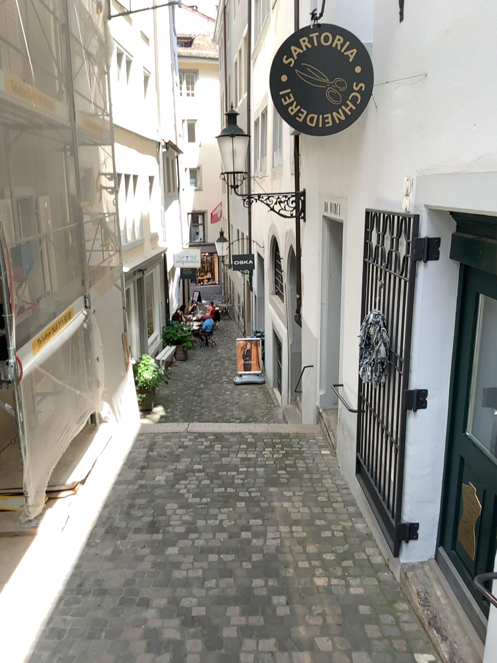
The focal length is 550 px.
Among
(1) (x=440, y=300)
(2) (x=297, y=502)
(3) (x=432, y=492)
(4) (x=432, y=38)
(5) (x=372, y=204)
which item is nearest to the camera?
(4) (x=432, y=38)

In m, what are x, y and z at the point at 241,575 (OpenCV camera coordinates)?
(-0.06, 1.57, 3.55)

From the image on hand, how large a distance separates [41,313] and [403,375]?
2934 mm

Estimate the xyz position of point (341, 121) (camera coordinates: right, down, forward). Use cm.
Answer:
(53, -120, 321)

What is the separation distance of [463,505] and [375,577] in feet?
2.84

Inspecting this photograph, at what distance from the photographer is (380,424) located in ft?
12.3

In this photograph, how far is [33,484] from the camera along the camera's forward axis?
169 inches

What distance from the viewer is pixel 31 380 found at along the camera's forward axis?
417 centimetres

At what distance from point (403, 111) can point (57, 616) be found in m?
3.44

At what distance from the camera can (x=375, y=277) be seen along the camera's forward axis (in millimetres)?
3760

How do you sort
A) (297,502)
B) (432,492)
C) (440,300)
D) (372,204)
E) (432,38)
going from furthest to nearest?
1. (297,502)
2. (372,204)
3. (432,492)
4. (440,300)
5. (432,38)

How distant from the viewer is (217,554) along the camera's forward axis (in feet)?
12.5

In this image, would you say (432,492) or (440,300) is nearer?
(440,300)

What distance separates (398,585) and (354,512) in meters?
1.06

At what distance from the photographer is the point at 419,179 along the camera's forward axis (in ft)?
9.28

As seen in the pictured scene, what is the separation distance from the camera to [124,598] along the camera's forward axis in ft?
10.8

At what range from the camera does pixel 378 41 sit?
11.5 ft

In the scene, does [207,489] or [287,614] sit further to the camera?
[207,489]

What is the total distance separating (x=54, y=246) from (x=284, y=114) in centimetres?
249

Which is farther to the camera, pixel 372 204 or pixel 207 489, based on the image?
pixel 207 489

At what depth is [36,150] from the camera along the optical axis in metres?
4.31

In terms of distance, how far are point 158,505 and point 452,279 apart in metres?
3.01

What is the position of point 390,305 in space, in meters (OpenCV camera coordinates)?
(0.87, -0.15, 3.40)
